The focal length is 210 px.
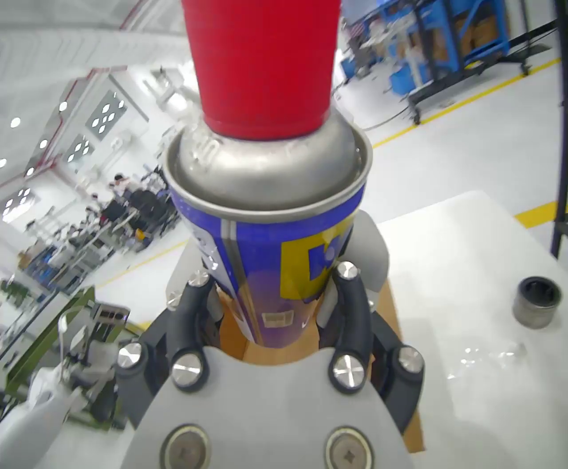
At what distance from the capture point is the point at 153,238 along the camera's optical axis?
435.1 centimetres

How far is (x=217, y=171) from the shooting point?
5.5 centimetres

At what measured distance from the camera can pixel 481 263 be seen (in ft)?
1.220

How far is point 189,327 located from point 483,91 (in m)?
2.788

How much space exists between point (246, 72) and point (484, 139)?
2024 mm

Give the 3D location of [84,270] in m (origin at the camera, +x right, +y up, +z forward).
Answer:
(-4.157, -1.012, 4.475)

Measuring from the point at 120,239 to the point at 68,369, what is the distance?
186.46 inches

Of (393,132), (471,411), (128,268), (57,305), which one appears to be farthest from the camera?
(128,268)

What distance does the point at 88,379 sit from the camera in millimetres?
338

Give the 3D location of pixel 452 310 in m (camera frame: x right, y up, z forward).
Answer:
(0.318, -0.153, 0.353)

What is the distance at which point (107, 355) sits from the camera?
36.3 centimetres

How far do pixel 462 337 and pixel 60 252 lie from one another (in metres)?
6.153

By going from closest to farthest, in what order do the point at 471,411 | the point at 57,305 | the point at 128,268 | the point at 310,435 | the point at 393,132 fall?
the point at 310,435
the point at 471,411
the point at 57,305
the point at 393,132
the point at 128,268

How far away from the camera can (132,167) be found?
222.40 inches

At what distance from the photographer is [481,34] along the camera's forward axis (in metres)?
1.843

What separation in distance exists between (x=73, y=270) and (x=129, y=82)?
15.390 feet

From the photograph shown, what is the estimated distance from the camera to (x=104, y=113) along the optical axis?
5.243m

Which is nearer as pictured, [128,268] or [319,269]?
[319,269]

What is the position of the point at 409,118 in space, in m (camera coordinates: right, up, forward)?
(1.424, 1.118, 2.142)

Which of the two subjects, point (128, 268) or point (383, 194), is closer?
point (383, 194)

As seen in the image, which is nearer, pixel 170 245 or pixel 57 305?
pixel 57 305

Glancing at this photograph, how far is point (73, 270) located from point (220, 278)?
240.30 inches

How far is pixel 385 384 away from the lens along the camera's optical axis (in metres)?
0.065
